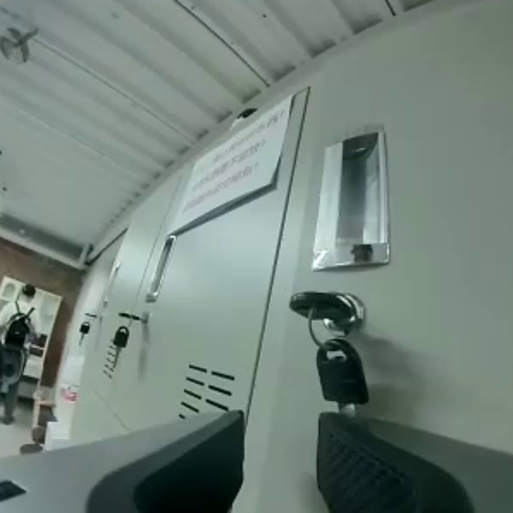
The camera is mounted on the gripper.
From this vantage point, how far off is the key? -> 4 inches
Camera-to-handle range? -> 6 inches
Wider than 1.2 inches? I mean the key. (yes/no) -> no
